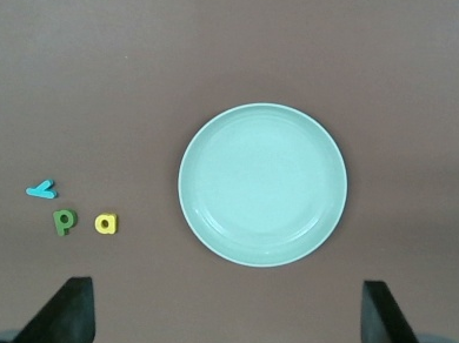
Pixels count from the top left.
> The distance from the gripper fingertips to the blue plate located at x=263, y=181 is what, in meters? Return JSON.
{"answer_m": 0.393}
